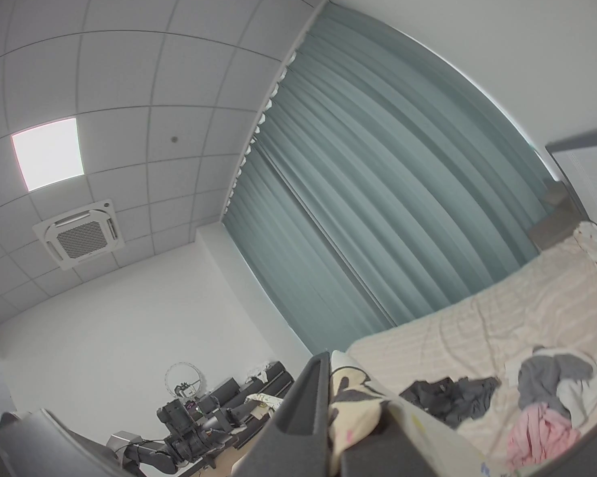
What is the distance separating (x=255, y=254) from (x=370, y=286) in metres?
1.833

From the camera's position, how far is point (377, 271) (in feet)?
5.706

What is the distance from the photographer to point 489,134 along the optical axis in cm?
88.8

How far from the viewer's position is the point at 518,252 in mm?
919

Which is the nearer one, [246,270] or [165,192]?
[165,192]

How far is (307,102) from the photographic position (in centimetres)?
175.0

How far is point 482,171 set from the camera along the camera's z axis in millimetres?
986

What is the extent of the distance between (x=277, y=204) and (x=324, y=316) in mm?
1440

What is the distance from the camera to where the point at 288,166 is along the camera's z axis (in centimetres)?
213.2

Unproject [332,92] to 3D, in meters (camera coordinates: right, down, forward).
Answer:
(0.256, -1.237, 1.546)

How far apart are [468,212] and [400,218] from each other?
498 millimetres

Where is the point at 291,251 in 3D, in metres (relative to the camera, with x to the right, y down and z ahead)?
(-0.084, 0.155, 2.475)

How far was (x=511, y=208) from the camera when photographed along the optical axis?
906 millimetres

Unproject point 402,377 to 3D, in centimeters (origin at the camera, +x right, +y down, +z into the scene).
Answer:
(49.6, 68.6, 81.9)

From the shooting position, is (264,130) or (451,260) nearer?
(451,260)

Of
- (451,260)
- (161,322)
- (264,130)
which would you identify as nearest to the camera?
(451,260)

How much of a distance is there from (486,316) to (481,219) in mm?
704

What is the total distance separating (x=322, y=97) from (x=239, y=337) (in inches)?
124.43

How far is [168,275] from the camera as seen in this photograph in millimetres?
2991

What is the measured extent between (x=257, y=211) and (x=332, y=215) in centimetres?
120.3

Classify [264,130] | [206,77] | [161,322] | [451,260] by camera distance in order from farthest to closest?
[161,322] → [264,130] → [206,77] → [451,260]

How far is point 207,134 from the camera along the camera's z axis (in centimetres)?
202.9

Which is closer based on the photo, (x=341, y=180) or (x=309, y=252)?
(x=341, y=180)
